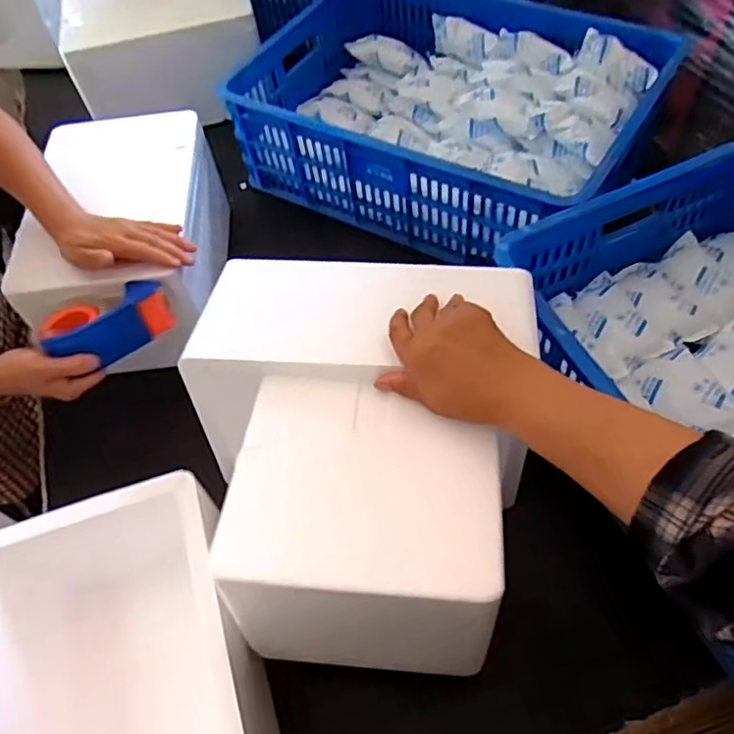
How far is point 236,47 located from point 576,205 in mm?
733

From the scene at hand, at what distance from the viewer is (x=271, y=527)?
46.1cm

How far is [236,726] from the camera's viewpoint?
45.0 cm

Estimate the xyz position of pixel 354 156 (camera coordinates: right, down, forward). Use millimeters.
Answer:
(-17, -299, 876)

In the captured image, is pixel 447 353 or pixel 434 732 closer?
pixel 447 353

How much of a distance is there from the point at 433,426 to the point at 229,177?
0.758 metres

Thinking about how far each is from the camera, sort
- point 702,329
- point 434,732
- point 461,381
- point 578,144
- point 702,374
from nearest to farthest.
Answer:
point 461,381, point 434,732, point 702,374, point 702,329, point 578,144

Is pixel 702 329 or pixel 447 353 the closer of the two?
pixel 447 353

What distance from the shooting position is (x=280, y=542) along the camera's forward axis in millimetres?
455

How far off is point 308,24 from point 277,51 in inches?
3.68

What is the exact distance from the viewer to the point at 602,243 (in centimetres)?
78.5

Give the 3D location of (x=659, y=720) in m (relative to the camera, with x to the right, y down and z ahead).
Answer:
(0.292, 0.353, 0.567)

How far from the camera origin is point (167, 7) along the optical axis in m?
1.107

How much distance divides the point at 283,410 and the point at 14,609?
0.318 m

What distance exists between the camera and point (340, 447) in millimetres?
507

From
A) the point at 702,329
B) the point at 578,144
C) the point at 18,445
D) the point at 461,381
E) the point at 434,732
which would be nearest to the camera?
the point at 461,381

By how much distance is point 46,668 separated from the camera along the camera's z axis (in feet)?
1.809

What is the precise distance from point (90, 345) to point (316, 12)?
752 mm

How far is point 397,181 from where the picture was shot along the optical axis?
873 mm

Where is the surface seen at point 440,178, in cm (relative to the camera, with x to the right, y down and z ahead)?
(10.0, -25.5, 82.9)

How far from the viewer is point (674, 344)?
74.7cm

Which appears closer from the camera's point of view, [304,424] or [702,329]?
[304,424]

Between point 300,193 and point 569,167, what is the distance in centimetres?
43.0
